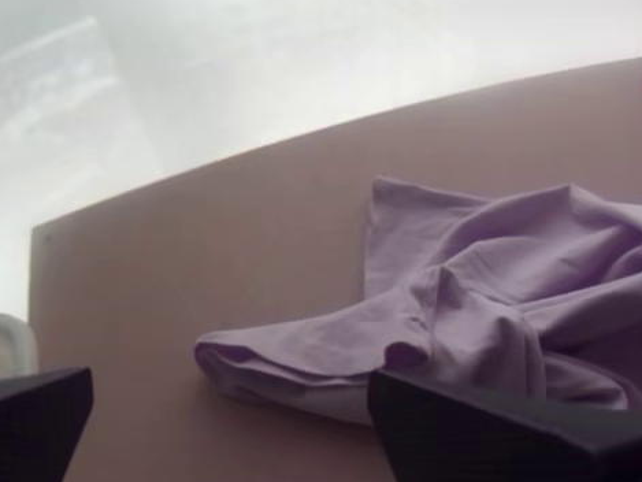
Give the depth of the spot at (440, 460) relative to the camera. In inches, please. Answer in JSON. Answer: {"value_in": 3.1}
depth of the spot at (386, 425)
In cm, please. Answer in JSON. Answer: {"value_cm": 9.9}
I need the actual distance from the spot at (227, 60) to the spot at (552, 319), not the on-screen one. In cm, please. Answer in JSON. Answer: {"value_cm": 45.1}
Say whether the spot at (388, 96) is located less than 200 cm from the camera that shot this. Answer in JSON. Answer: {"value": true}
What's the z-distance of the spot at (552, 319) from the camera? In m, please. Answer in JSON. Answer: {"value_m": 0.293}
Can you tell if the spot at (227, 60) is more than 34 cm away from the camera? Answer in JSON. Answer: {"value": true}
